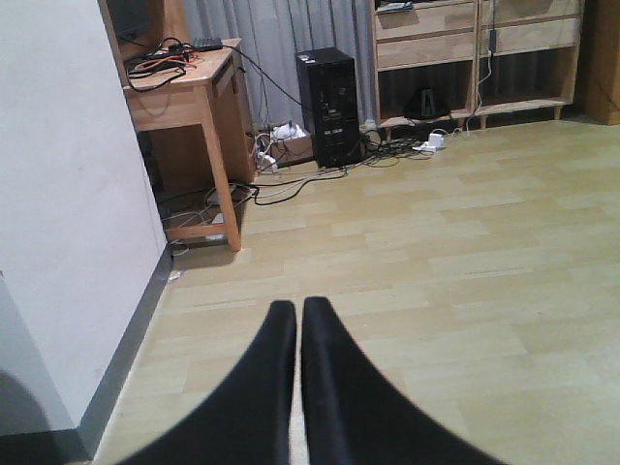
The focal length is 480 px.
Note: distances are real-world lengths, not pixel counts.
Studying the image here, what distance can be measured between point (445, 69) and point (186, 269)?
2.207 metres

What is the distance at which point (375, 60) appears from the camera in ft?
9.214

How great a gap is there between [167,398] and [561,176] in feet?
6.501

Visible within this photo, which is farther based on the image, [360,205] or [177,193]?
[177,193]

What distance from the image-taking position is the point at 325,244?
1985 millimetres

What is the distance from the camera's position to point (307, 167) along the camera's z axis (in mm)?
2839

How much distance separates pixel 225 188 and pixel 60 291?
2.803 ft

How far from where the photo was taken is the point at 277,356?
8.9 centimetres

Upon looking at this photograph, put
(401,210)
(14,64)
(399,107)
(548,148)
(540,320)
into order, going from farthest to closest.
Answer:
(399,107) > (548,148) > (401,210) > (540,320) > (14,64)

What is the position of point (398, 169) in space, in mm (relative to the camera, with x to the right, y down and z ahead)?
(549, -239, 2629)

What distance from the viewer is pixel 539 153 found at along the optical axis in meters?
2.563

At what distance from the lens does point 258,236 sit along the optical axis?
2126 mm

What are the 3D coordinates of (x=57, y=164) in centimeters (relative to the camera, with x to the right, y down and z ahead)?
(-59.9, -12.1, 120.5)

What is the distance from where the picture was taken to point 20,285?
1.012 m

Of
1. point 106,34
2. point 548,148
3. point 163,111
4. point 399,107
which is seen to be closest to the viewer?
point 106,34

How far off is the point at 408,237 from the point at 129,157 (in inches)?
43.58

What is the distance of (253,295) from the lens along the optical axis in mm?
1722

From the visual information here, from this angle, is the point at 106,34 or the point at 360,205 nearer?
the point at 106,34

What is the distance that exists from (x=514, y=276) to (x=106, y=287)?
4.280 feet

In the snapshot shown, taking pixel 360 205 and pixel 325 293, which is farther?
pixel 360 205

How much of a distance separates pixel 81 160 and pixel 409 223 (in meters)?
1.310

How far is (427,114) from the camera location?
2940mm

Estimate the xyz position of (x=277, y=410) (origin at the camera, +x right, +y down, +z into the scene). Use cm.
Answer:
(-0.3, 2.9, 7.2)
